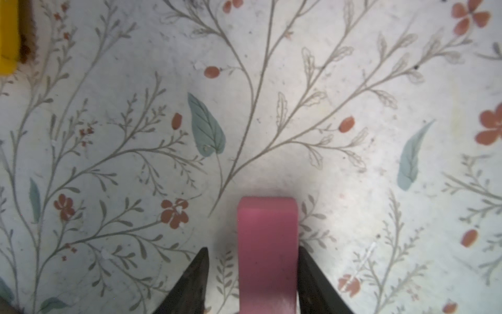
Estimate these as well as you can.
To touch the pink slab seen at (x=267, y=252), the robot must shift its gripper 0.8 centimeters to the right, 1.2 centimeters up and 0.6 centimeters back.
